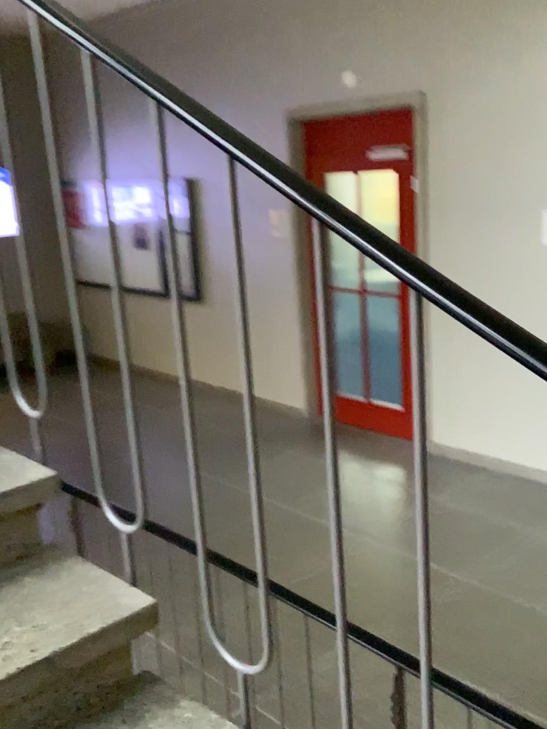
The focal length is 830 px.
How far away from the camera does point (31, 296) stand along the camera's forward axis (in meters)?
1.63

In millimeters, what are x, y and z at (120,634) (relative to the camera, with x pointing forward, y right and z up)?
(1363, -250, -442)

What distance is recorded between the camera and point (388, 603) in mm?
4018

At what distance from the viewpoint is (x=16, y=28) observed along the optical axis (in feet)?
4.80

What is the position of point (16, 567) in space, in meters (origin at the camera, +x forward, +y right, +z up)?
(1.55, -0.48, -0.38)

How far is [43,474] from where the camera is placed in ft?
5.16

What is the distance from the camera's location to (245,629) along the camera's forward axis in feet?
9.13

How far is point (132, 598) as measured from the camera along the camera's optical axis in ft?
4.54

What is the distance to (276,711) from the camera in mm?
2515

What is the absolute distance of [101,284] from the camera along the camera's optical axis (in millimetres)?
1384

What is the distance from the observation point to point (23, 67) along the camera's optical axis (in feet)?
4.78
